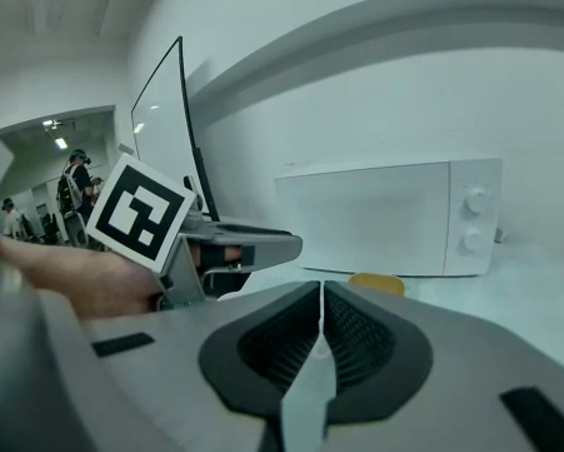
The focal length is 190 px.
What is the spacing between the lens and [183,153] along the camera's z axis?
35.44 inches

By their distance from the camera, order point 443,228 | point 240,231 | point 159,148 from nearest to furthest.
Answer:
point 240,231, point 443,228, point 159,148

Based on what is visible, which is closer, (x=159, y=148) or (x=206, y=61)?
(x=206, y=61)

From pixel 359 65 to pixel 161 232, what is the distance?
2.493 feet

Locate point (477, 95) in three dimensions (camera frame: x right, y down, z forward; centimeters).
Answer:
(58.5, -38.8, 29.3)

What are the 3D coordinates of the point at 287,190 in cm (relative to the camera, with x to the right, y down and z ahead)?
(1.0, -7.7, 41.6)

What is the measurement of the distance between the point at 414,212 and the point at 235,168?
41.85 inches

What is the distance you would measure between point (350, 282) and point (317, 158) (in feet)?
1.88

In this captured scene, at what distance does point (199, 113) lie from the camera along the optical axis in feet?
3.89

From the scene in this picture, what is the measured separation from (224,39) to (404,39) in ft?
2.58

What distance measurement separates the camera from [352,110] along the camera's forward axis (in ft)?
1.92

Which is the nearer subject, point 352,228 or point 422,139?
point 352,228

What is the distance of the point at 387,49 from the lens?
0.40m

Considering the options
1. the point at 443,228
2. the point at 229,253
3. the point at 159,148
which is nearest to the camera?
the point at 229,253

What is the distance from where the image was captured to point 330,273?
1.539 ft

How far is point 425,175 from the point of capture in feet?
0.80

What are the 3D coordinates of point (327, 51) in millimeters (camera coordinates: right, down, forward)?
(140, -670, 532)

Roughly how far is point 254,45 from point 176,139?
602 mm

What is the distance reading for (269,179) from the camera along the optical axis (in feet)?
3.28

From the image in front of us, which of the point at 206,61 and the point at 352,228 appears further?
the point at 206,61

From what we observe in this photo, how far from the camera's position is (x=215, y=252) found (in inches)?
6.71

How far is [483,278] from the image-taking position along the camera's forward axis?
257 mm

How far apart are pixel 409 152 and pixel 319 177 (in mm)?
427
